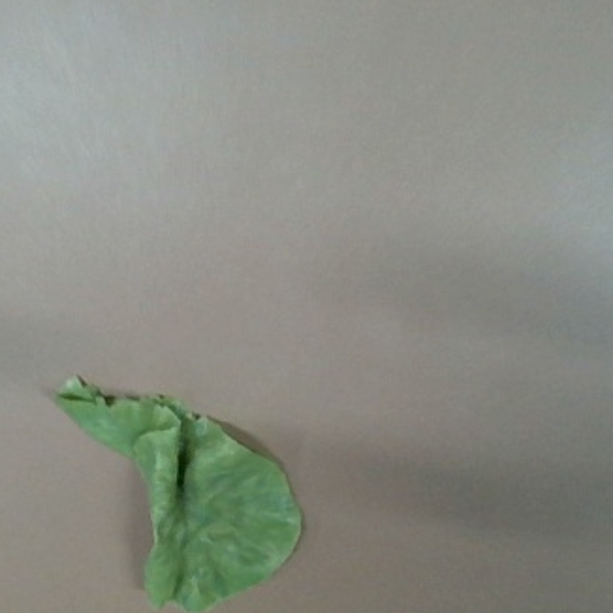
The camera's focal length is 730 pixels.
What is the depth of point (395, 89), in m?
0.33
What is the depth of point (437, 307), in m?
0.36
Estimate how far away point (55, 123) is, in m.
0.34
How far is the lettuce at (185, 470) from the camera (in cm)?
40.9
